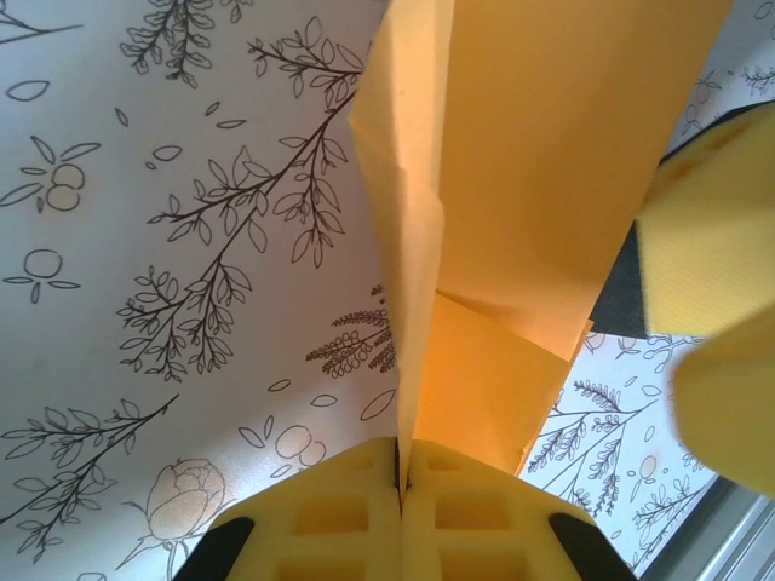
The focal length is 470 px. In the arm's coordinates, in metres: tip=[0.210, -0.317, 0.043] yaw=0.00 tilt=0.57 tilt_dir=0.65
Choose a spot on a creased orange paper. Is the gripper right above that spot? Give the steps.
Creased orange paper: pixel (512, 121)
Going straight down, the gripper lands at: (348, 415)
Error right in the picture: about 0.035 m
Error up in the picture: about 0.071 m
Picture right, in the arm's axes = (cos(yaw), sin(yaw)) = (cos(0.00), sin(0.00)) = (1.000, 0.000)
Picture up, in the arm's axes = (-sin(yaw), cos(yaw)) = (0.000, 1.000)
Move = error right * picture right + error up * picture up = 0.035 * (1.000, 0.000) + 0.071 * (0.000, 1.000) = (0.035, 0.071) m
Target = tip + move = (0.210, -0.317) + (0.035, 0.071) = (0.245, -0.246) m
Distance to move = sqrt(0.035^2 + 0.071^2) = 0.079 m
Lined up (within 0.02 m)? 0.079 >= 0.02, so no
